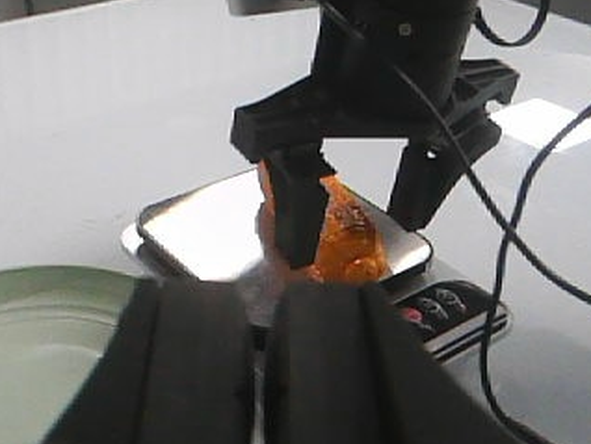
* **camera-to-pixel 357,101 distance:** 40.6 centimetres
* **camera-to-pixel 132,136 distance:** 72.9 centimetres
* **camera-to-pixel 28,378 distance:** 48.0 centimetres
